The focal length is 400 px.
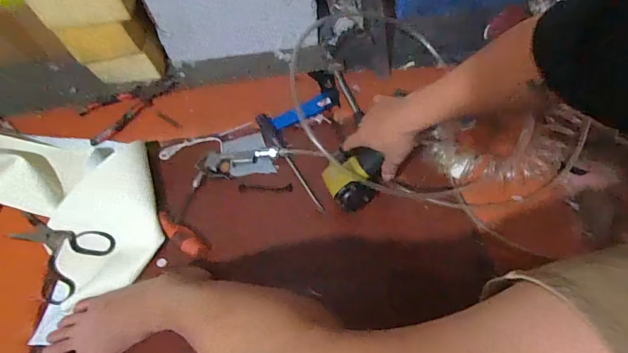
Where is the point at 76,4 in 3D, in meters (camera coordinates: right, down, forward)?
(-0.386, -0.279, 0.647)

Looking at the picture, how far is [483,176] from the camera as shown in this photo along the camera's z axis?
66.8 centimetres

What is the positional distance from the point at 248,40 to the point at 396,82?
31.5 cm

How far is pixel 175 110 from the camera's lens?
0.791 metres

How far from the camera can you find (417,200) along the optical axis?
65.8cm

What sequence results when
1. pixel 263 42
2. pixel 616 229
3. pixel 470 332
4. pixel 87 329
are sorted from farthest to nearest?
pixel 263 42 > pixel 616 229 > pixel 87 329 > pixel 470 332

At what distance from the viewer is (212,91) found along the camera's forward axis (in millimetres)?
811

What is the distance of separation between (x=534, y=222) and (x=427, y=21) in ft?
1.633

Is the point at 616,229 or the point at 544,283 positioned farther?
the point at 616,229

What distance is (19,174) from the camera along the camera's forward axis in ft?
2.247

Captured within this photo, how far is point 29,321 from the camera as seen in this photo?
612 mm

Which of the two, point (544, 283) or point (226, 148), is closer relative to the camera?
point (544, 283)

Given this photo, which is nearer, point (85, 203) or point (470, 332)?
point (470, 332)

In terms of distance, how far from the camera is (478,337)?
0.893 feet

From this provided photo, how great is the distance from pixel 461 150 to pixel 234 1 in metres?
0.498

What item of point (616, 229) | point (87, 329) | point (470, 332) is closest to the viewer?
point (470, 332)

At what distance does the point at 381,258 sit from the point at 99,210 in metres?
0.480

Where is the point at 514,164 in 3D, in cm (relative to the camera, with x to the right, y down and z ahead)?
(33.3, -1.9, 66.2)

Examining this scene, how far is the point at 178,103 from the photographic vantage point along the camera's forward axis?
31.27 inches

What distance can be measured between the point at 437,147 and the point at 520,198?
16.2 cm

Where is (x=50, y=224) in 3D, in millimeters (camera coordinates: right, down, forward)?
(-448, 82, 675)

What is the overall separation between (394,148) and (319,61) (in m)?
0.347

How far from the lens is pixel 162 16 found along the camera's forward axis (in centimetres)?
74.4
